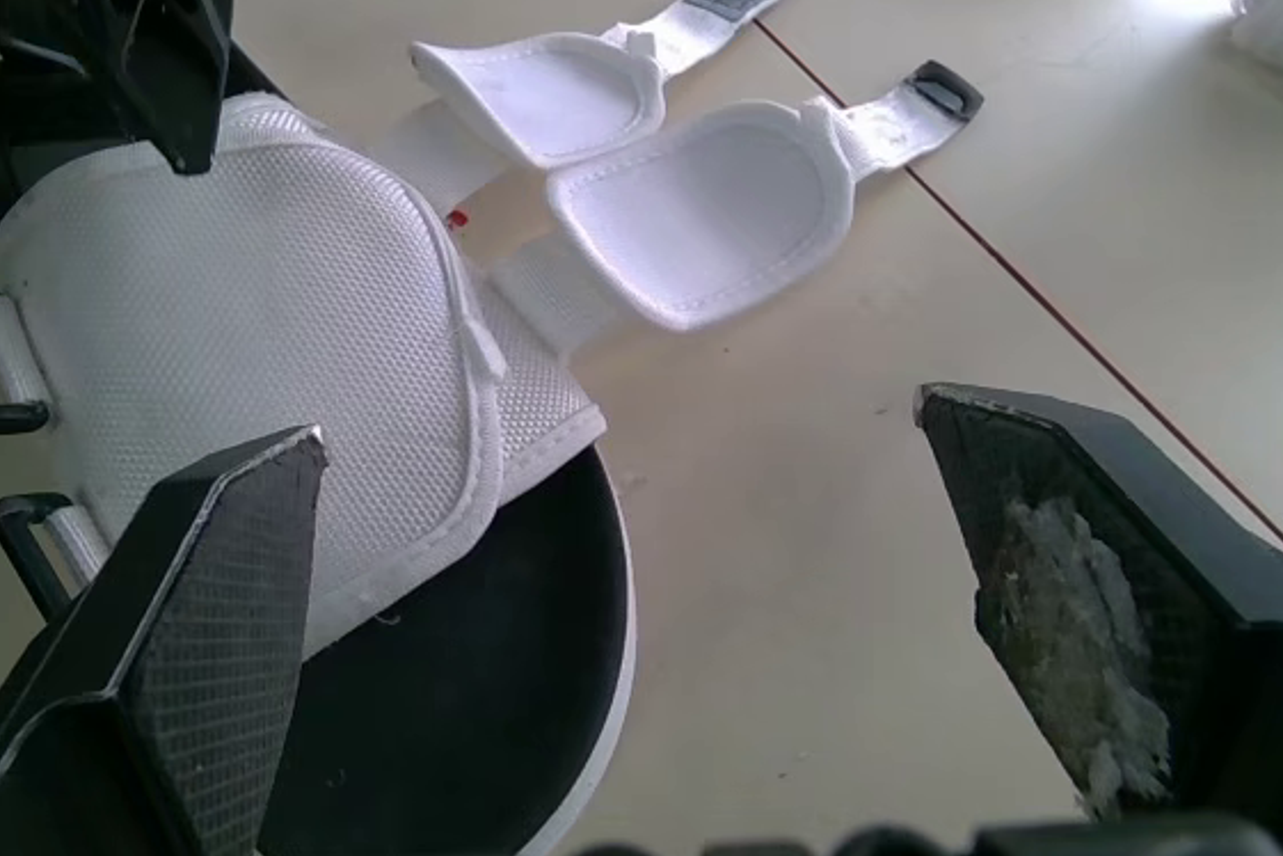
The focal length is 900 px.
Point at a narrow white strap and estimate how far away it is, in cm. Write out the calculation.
Pixel: (550, 284)
Opposite edges: (521, 247), (592, 337)
Apparent span = √((592 - 521)² + (337 - 247)²) = 115 px
Actual span ≈ 2.6 cm
Depth = focal length × actual span / apparent span = 900 × 2.6 / 115 = 20.3 cm
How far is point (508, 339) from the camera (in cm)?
18.1
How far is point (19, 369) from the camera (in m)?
0.17
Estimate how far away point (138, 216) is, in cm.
17.6
